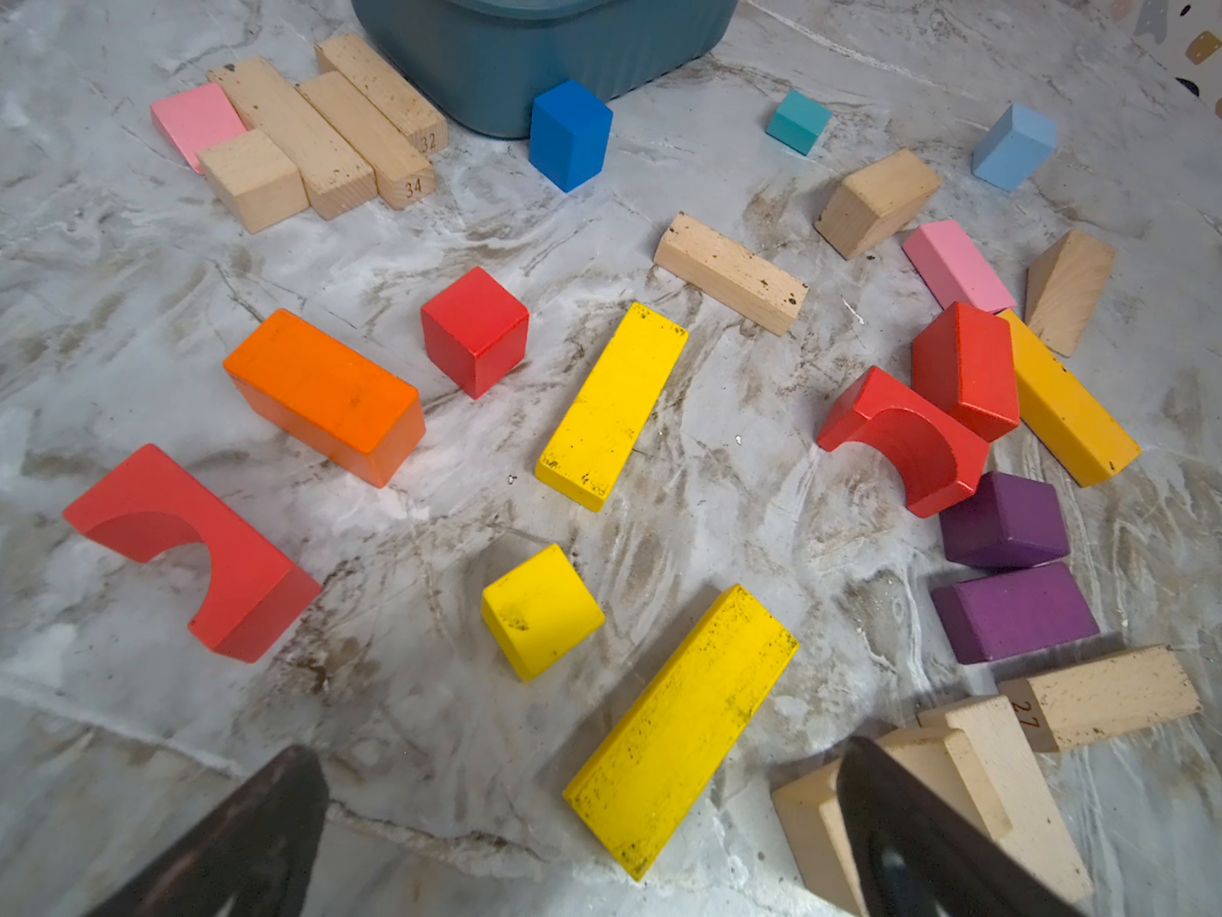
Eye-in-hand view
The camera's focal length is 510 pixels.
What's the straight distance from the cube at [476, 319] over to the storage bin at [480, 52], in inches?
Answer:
5.0 inches.
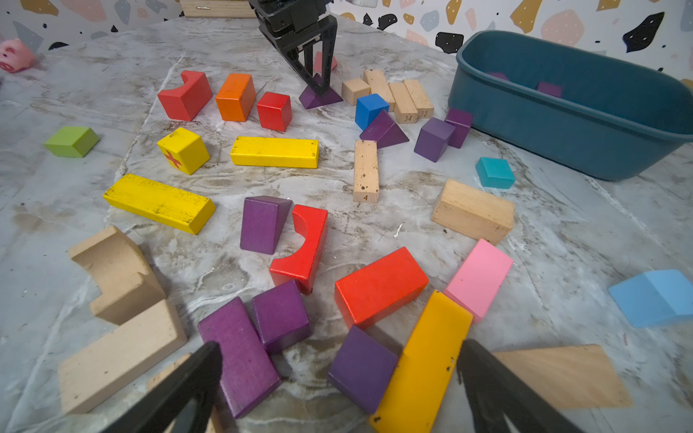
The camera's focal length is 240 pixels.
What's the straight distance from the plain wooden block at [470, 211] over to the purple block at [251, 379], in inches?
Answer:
7.7 inches.
